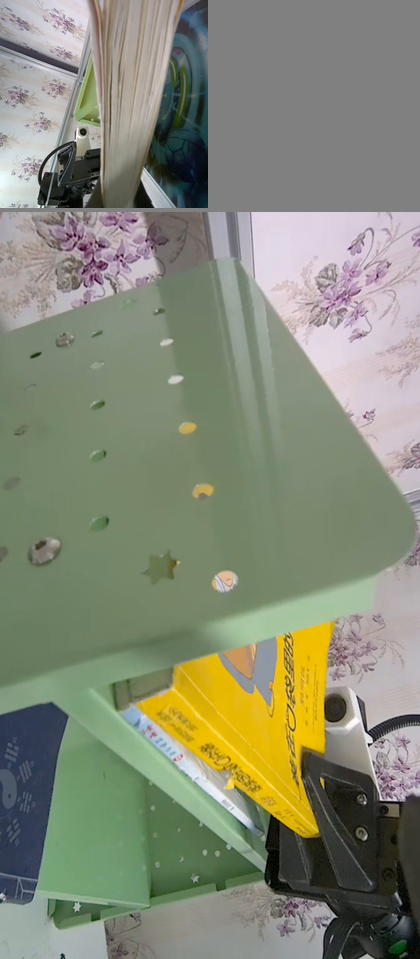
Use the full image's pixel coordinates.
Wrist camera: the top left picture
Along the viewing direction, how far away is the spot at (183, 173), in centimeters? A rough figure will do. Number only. 8
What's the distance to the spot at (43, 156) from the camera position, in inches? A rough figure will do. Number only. 29
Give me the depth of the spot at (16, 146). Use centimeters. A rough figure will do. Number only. 71
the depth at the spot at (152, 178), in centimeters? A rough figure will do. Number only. 11
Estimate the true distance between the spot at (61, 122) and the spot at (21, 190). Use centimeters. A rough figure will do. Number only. 38
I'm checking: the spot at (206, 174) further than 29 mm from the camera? yes
